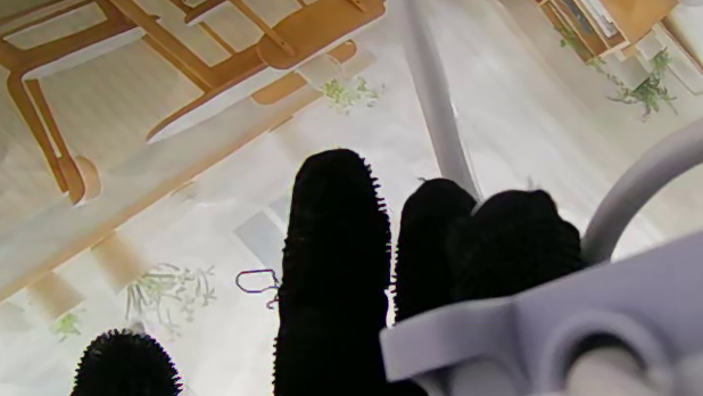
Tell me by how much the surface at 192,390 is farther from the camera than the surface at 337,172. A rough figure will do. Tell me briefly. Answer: Around 0.47 metres, I think.
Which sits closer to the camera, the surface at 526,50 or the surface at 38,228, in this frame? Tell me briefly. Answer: It looks like the surface at 38,228 is nearer.
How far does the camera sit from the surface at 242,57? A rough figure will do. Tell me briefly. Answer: Somewhere near 0.74 metres.
